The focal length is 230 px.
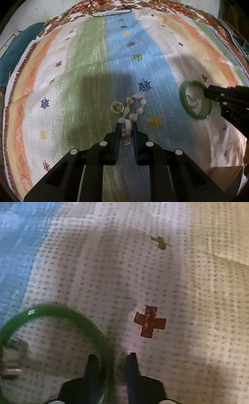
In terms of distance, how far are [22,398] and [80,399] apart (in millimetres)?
53

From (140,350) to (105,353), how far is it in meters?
0.019

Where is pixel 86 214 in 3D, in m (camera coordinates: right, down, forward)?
(-0.028, -0.067, 0.165)

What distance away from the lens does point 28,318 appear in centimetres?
13.2

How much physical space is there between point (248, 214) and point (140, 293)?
137 mm

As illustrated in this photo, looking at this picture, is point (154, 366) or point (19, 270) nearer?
point (154, 366)

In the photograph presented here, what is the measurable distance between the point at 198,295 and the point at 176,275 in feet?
0.065

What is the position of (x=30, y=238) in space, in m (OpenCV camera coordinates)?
(-0.068, -0.047, 0.156)

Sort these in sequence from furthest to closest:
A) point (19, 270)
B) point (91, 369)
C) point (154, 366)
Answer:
point (19, 270)
point (154, 366)
point (91, 369)

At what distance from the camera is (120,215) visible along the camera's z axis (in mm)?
167

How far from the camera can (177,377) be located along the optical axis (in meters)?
0.123

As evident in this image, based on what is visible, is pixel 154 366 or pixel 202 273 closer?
pixel 154 366

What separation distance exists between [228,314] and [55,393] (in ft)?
0.376

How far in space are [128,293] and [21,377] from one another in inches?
3.16

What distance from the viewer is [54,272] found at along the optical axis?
0.477ft

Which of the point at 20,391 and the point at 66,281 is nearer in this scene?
the point at 20,391

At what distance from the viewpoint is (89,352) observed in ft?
0.415

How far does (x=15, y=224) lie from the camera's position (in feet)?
0.526

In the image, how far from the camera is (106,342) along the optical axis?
0.129 metres

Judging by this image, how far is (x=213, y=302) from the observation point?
0.143m

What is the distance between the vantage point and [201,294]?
0.144 m

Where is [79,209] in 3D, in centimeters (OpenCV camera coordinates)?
(-3.4, -7.1, 16.7)

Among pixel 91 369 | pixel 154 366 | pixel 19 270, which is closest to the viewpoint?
pixel 91 369
